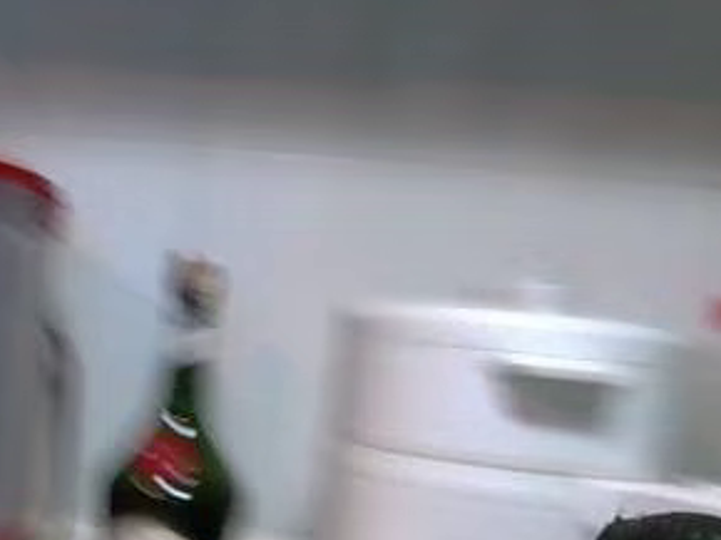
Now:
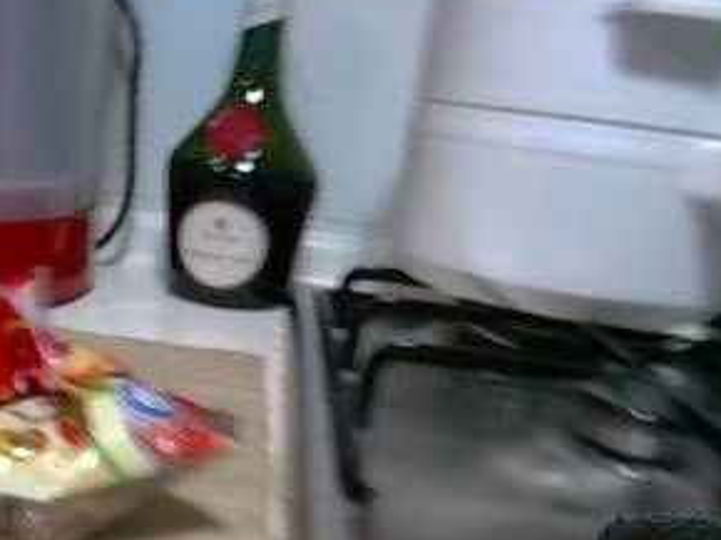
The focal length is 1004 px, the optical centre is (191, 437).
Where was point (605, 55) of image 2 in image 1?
[498, 409]
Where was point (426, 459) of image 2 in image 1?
out of view
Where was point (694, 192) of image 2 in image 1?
[591, 527]
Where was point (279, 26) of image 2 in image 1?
[206, 365]
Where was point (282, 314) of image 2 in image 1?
out of view
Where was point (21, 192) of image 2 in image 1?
out of view
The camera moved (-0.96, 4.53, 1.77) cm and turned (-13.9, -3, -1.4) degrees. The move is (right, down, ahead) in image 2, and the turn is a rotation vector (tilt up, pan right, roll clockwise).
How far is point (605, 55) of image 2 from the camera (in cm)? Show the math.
Match in image 1: (498, 409)
Lens distortion: small
With the camera's turn undone = (498, 409) rotated by (13.9, 3, 1.4) degrees = (573, 165)
Disparity in y = 165 - 55 = 110 px
Pixels from centre = 165 - 437 = -272 px
Depth = (focal length * move down - pixels from centre * move ahead) / disparity = (1004 * 4.53 - (-272) * 1.77) / 110 = (4548.12 - (-481.44)) / 110 = 5029.56 / 110 = 45.7 cm
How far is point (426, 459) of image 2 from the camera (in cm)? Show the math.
Match in image 1: out of view, so can't triangulate
Depth ~ 36.6 cm
